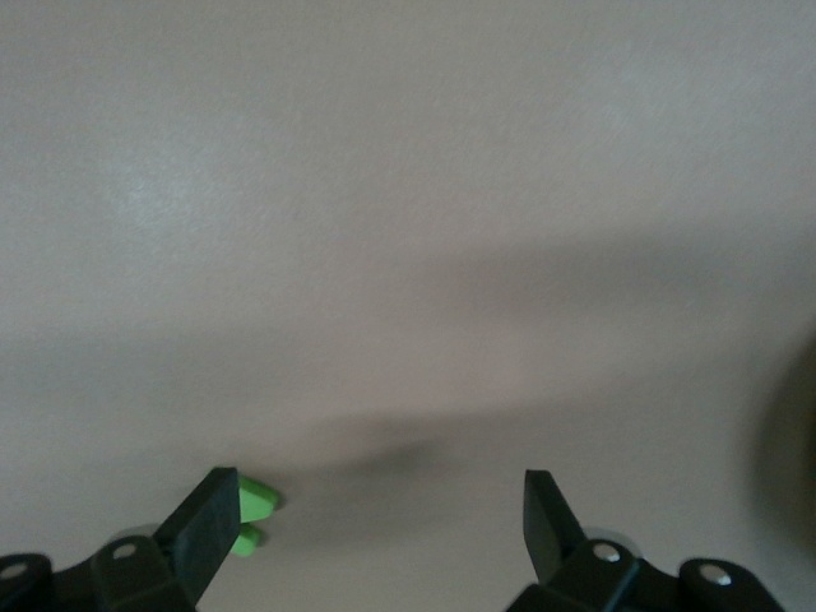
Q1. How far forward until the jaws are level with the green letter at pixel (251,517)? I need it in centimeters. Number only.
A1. 4.1

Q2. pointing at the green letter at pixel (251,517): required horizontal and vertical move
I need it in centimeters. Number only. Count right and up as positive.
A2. (-5.7, -2.8)

